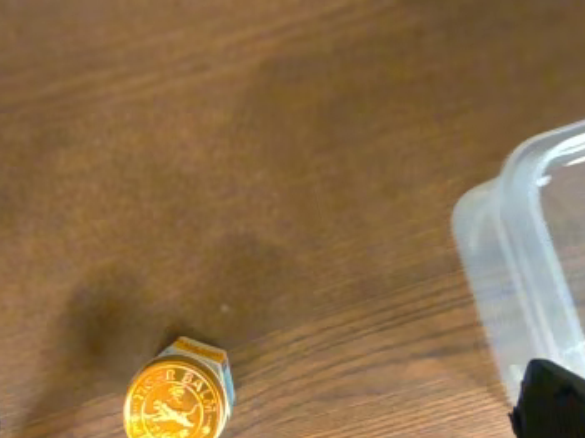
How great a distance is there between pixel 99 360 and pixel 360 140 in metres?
0.168

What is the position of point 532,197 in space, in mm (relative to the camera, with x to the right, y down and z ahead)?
(74, -7, 170)

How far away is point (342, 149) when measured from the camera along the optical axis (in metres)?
0.269

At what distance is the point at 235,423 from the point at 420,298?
106 millimetres

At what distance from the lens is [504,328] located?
26.3cm

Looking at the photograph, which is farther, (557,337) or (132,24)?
(132,24)

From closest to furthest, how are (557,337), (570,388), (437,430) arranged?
(570,388) → (557,337) → (437,430)

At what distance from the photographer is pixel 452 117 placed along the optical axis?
0.270 metres

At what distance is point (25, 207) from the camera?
26.6cm

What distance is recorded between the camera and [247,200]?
0.877 ft

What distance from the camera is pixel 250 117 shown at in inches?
10.65

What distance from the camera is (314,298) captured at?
26.4 cm

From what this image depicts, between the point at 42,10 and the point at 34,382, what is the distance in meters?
0.190

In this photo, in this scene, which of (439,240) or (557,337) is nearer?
(557,337)

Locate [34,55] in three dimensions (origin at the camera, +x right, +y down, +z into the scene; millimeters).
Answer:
(-135, -85, 272)

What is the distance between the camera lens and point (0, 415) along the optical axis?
258 millimetres

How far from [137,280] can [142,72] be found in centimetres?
10.6

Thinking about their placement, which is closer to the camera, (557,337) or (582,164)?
(557,337)

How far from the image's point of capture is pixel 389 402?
0.260 metres

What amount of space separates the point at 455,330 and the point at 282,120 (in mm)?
131

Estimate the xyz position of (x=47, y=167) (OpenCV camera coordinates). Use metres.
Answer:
(-0.125, -0.026, 0.268)

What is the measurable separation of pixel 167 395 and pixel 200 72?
0.157 metres

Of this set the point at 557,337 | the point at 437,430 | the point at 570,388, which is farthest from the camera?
the point at 437,430
